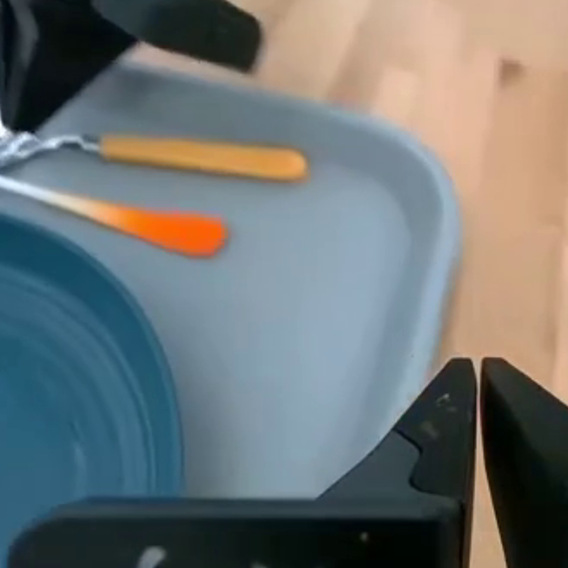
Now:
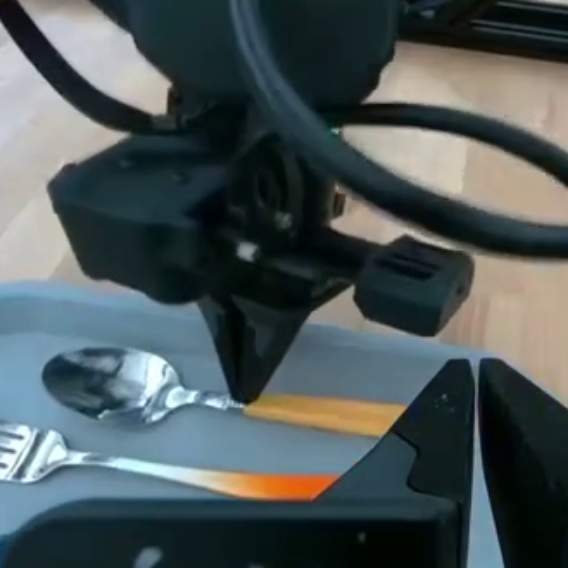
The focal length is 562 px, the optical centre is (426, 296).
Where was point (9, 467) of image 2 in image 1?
out of view
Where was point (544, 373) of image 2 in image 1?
[429, 140]
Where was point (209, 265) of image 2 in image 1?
moved
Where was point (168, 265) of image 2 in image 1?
moved
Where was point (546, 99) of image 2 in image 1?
out of view
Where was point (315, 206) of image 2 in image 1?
out of view
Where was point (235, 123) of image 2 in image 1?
out of view
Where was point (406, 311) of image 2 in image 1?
moved
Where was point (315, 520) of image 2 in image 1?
on the gripper
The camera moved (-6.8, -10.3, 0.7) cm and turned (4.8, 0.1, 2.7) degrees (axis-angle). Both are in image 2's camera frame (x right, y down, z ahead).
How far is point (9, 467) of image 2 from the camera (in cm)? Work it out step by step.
In image 1: out of view, so can't triangulate
Depth by eye ≈ 26.1 cm
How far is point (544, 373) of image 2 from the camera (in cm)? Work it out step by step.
In image 1: (429, 140)
Lens distortion: small
Corrected for the turn = (429, 140) rotated by (-4.8, -0.1, -2.7) degrees = (422, 190)
Parallax in y = 190 − 373 = -183 px
Pixels from centre = 190 − 296 = -106 px
Depth = (focal length × move down − pixels from centre × move ahead) ÷ parallax = (562 × (-10.3) − (-106) × 0.7) ÷ (-183) = (-5788.6 − (-74.2)) ÷ (-183) = -5714.4 ÷ (-183) = 31.2 cm
